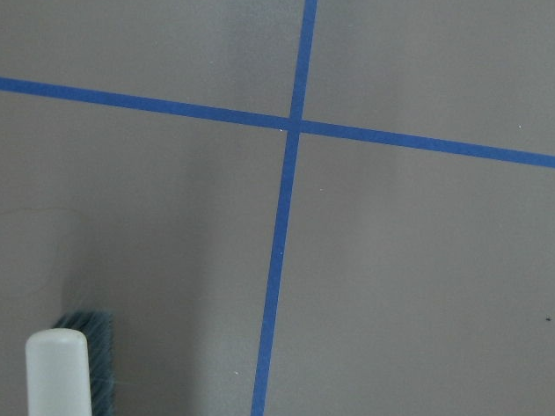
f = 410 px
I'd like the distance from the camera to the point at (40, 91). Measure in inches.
about 12.2 in
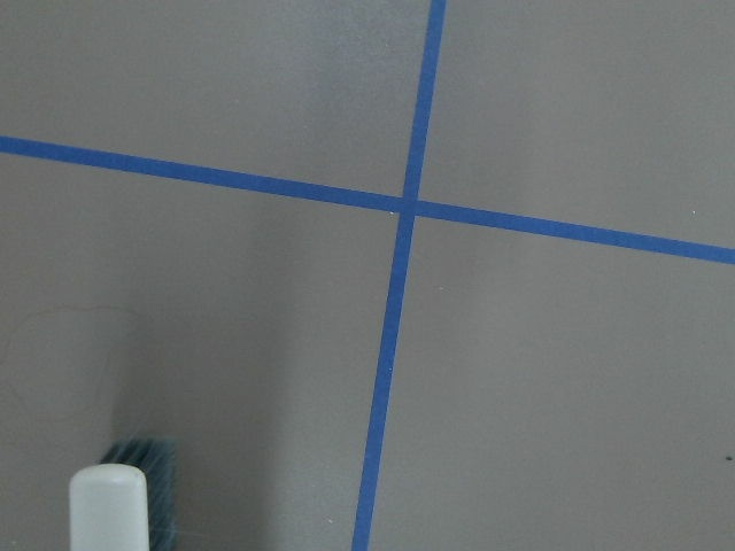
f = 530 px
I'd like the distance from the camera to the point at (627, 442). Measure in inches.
about 13.3 in
